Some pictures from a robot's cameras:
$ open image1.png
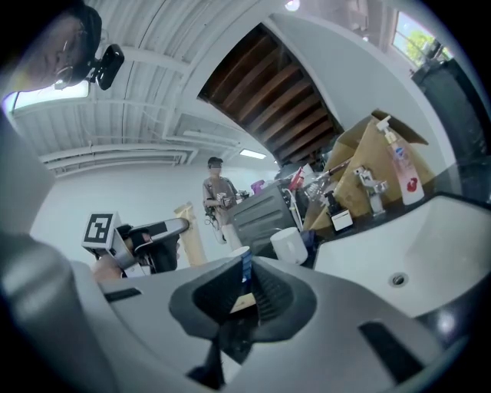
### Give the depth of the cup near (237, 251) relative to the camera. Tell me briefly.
Close to 0.32 m.

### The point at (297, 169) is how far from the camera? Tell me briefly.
The point at (297, 169) sits about 1.26 m away.

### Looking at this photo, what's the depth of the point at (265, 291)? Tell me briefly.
It's about 0.08 m away.

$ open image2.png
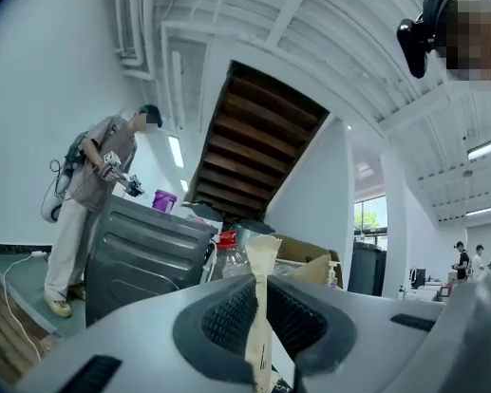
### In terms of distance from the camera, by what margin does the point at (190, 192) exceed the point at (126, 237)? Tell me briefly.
I'd say 1.79 m.

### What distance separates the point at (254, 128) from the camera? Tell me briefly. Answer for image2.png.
1.79 m, roughly.

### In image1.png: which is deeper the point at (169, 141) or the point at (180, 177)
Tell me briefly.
The point at (180, 177) is farther.

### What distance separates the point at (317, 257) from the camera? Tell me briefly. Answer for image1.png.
That's 0.27 m.

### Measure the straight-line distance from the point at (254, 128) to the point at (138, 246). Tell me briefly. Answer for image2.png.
I get 1.77 m.

